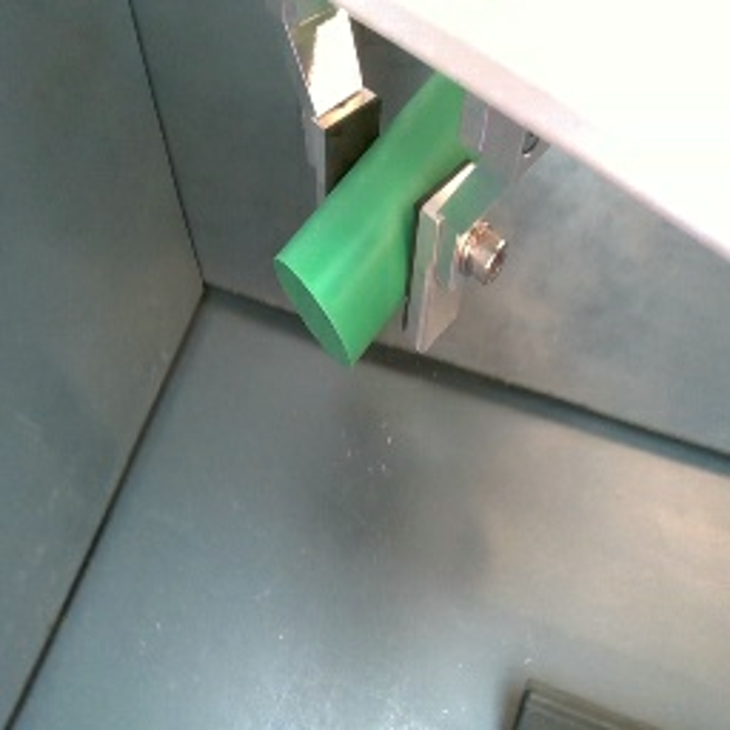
**Question:** I'd like the distance from the camera to the point at x=189, y=691. [inches] A rough figure will do. Answer in a sentence.
**Answer:** Its depth is about 8 in.

**Question:** Give me the range from the camera to the point at x=52, y=92. [inches] A rough figure will do. Tell me briefly.
**Answer:** Somewhere near 9 in.

**Question:** Is the point at x=657, y=528 less than 6 in from the camera?
**Answer:** No.

**Question:** Let me know the depth of the point at x=329, y=166. [inches] A rough figure will do. Answer in a sentence.
**Answer:** It's about 6 in away.

**Question:** What's the distance from my viewpoint to the point at x=132, y=155 (inches)? A rough figure will do. Tell me briefly.
**Answer:** Around 10 in.

**Question:** Quick one: depth of the point at x=52, y=166 (inches)? A rough figure will do. Answer in a sentence.
**Answer:** It's about 9 in away.

**Question:** the depth at the point at x=412, y=189 (inches)? A rough figure will do. Tell me briefly.
**Answer:** 5 in or so.

**Question:** How far does the point at x=52, y=166 sit from the point at x=329, y=166 (inches)? A rough figure will do. Answer in a sentence.
**Answer:** It comes to 6 in.

